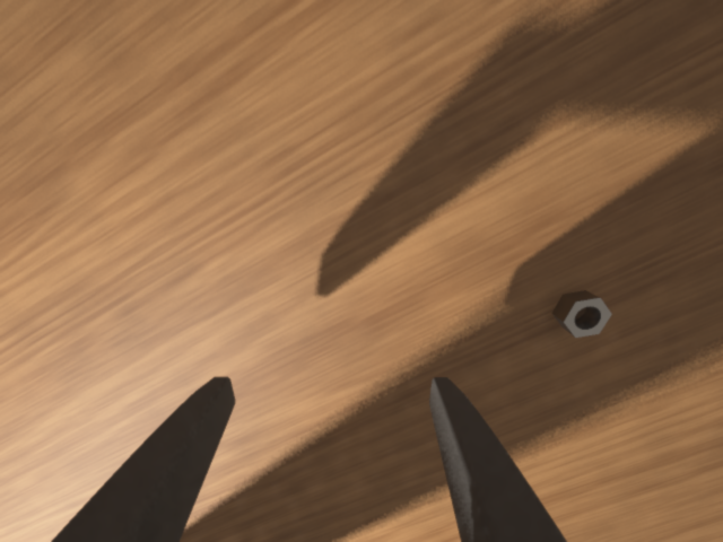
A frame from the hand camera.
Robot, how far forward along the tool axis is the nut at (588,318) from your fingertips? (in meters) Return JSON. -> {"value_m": 0.027}
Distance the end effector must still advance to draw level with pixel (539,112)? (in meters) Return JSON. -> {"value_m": 0.046}
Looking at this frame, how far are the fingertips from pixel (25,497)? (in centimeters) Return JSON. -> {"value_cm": 24.3}
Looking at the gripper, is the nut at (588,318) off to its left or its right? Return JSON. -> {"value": "right"}
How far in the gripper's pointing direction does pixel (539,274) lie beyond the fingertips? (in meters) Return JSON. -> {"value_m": 0.035}
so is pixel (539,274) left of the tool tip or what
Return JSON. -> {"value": false}
